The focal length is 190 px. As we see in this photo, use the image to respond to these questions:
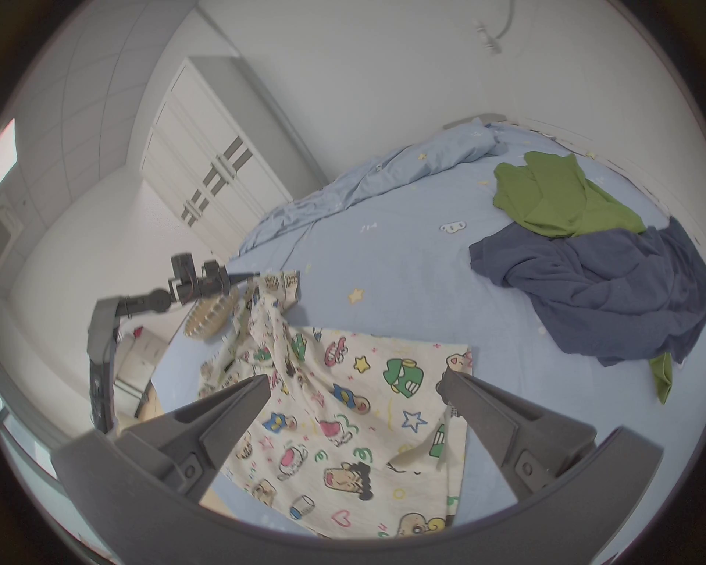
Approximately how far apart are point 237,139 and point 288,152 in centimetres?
45.0

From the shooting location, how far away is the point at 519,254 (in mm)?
191

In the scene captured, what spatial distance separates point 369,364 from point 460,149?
2.273 feet

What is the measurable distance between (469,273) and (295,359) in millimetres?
301

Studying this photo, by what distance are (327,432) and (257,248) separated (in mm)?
1063

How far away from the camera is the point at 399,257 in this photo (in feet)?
1.21

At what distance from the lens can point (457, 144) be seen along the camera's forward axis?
1.667ft

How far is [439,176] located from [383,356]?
588 mm

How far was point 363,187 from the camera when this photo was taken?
67.8cm

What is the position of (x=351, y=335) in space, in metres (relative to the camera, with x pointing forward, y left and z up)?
(0.278, 0.002, -0.078)

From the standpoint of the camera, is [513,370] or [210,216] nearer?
[513,370]

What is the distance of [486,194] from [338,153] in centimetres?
152.1

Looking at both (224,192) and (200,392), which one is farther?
(224,192)

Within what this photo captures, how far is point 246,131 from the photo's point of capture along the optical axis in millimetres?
1015

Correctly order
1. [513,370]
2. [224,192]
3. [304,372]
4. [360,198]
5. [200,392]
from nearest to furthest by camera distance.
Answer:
[513,370] < [304,372] < [200,392] < [360,198] < [224,192]

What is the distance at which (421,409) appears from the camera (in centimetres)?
16.8

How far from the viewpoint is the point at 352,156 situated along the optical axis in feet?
4.86

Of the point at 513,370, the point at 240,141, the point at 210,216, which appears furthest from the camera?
the point at 210,216

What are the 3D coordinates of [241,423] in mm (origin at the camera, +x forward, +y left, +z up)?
(60, 45, -57)

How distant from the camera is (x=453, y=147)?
51.3cm

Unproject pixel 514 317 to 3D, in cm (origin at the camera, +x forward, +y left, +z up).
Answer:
(18.6, -19.5, -4.2)

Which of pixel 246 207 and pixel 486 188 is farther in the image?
pixel 246 207

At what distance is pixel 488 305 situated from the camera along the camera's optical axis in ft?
0.71
